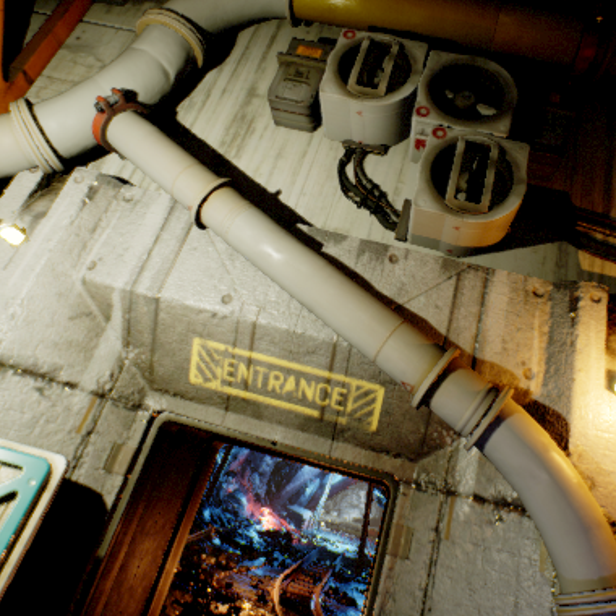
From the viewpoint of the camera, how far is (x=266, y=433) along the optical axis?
4.19 m

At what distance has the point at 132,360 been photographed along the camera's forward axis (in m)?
4.36

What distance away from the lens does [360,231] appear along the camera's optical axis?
14.4 ft

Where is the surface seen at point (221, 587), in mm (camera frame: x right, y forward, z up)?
(-1524, 11008, -5152)

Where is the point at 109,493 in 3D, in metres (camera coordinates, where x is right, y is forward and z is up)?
(-1.38, 4.20, -1.29)

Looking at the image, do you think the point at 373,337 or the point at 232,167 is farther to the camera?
the point at 232,167

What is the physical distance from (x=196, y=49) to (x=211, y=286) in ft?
7.61

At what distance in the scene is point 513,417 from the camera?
10.1ft

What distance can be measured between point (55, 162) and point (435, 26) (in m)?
3.50

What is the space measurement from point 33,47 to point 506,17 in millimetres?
4657

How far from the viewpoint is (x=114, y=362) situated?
4306 millimetres

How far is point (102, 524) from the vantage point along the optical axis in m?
4.14

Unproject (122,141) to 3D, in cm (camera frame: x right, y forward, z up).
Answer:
(-149, 429, 137)

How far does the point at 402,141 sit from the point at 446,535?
127 inches

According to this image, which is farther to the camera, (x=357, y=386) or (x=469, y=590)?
(x=357, y=386)

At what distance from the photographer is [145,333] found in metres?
4.23

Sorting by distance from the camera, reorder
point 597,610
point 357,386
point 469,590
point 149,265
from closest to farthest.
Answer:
point 597,610 < point 469,590 < point 357,386 < point 149,265

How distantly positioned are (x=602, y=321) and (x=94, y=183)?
13.2 feet

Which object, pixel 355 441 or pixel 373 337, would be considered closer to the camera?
pixel 373 337

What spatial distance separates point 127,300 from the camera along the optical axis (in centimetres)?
417

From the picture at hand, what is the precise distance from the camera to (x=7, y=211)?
4324 mm

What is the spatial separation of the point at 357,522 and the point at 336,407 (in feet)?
140

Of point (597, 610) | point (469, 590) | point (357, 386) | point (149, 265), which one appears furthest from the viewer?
point (149, 265)
